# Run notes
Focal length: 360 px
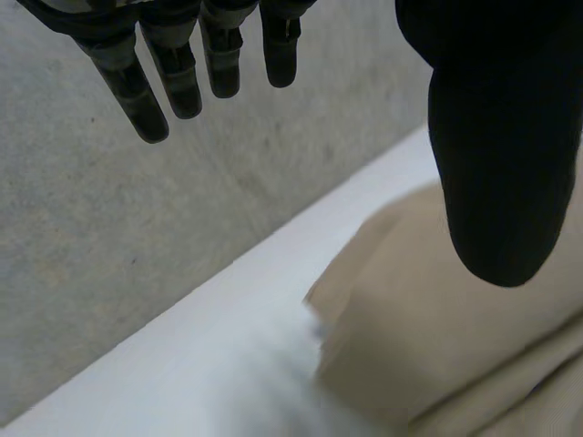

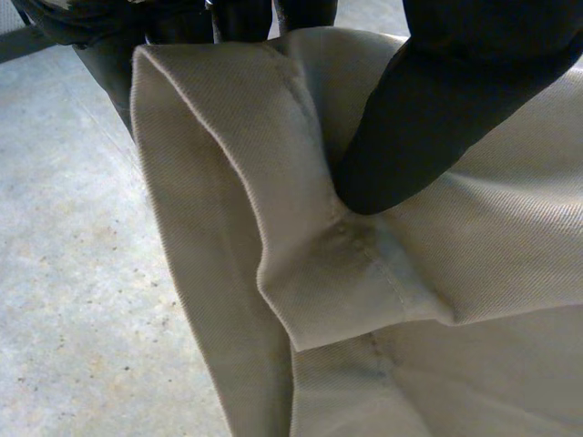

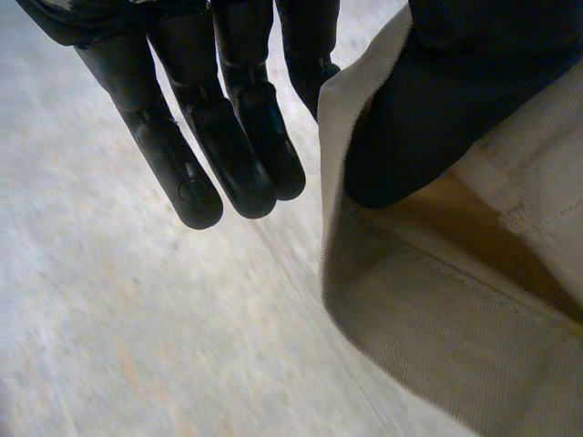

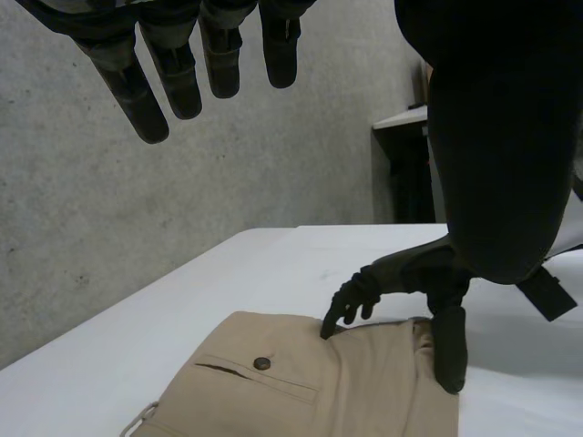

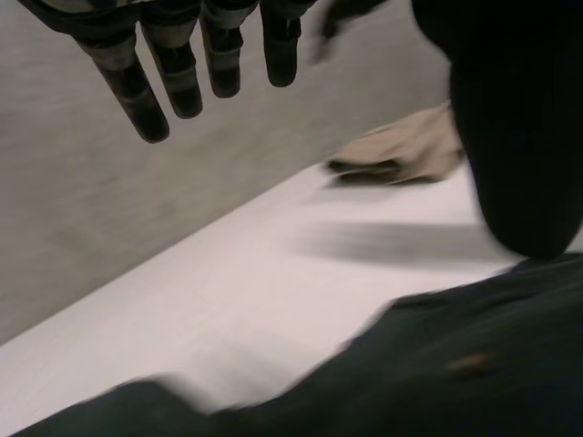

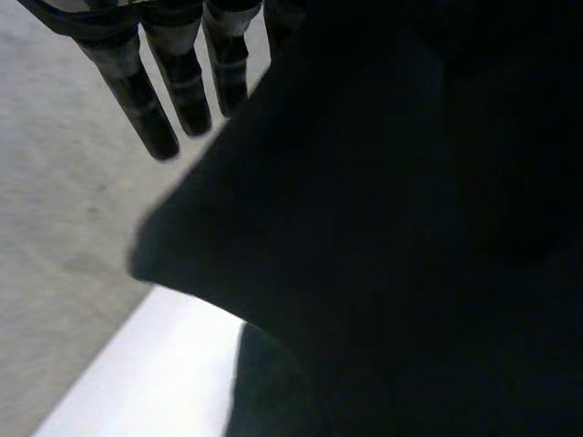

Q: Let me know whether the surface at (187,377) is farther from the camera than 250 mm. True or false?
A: true
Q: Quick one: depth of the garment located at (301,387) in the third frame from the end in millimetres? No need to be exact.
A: 343 mm
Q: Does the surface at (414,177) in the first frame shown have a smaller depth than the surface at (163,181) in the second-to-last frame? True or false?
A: true
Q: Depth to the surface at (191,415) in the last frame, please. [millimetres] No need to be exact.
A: 273 mm
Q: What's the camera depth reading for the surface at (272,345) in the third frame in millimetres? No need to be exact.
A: 677 mm
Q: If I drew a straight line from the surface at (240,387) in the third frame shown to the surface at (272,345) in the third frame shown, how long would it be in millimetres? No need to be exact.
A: 93 mm
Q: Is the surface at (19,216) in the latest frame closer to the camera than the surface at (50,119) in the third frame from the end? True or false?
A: true
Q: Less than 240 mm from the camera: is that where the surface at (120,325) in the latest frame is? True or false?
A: false
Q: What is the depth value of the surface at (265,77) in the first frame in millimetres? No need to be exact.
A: 662 mm
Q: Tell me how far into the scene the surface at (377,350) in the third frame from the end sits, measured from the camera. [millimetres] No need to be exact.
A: 372 mm
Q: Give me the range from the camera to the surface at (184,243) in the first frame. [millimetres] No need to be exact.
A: 619 mm
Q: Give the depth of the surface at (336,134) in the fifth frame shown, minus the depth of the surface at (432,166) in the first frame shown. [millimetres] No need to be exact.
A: 485 mm
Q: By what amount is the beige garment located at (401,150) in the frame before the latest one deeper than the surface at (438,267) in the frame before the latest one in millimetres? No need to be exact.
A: 225 mm
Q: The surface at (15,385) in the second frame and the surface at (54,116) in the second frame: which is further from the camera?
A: the surface at (54,116) in the second frame
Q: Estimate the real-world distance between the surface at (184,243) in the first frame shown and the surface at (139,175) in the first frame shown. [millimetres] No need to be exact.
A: 135 mm
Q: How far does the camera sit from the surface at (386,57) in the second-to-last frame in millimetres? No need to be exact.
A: 1206 mm
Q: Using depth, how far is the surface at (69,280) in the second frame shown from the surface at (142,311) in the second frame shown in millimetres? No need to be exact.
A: 176 mm
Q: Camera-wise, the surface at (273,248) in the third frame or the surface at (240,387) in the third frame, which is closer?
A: the surface at (240,387) in the third frame
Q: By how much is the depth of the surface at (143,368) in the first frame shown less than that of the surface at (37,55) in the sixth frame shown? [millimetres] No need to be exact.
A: 70 mm
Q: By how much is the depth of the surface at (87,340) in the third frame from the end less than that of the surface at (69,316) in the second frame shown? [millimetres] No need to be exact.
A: 135 mm
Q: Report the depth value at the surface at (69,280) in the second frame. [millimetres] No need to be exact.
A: 749 mm
